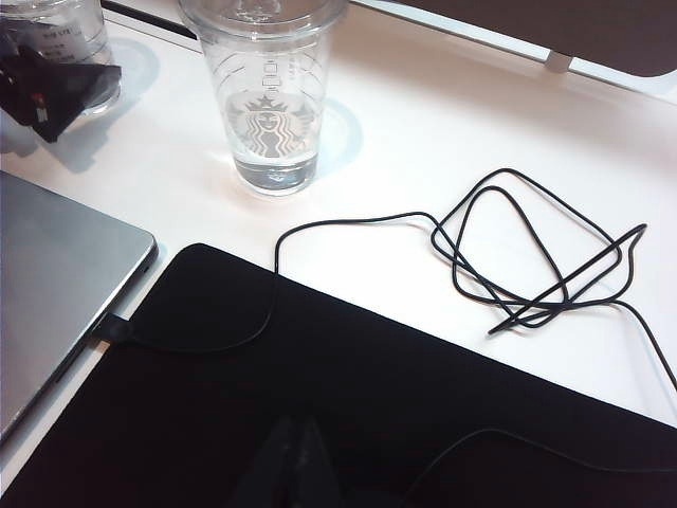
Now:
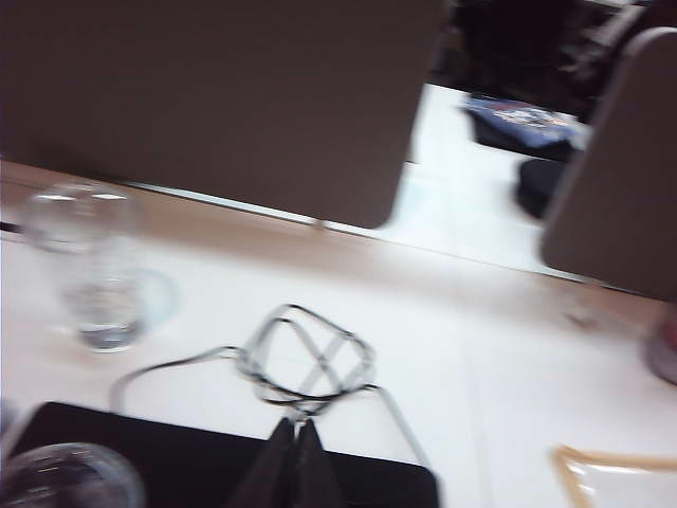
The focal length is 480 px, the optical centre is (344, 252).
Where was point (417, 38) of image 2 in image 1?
out of view
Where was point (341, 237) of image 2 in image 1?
[581, 82]
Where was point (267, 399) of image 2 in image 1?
[467, 292]
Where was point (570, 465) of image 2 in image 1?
out of view
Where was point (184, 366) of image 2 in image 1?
[362, 228]
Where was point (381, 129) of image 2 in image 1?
out of view
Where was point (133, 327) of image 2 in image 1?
[302, 167]
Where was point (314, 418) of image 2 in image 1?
[528, 331]
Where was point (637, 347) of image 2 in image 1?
out of view
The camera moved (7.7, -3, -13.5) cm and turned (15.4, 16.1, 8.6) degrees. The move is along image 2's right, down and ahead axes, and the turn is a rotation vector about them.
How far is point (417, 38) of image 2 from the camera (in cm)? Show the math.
Match in image 1: out of view, so can't triangulate
Depth by eye ≈ 49.6 cm
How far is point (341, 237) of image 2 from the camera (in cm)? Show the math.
Match in image 1: (581, 82)
Lens distortion: small
With the camera's turn undone = (581, 82) rotated by (-15.4, -16.1, -8.6) degrees = (407, 207)
Disparity in x = 407 - 341 = 66 px
Pixels from centre = 407 - 344 = 63 px
Depth = (focal length * move right - pixels from centre * move ahead) / disparity = (480 * 7.7 - 63 * (-13.5)) / 66 = (3696 - (-850.5)) / 66 = 4546.5 / 66 = 68.9 cm
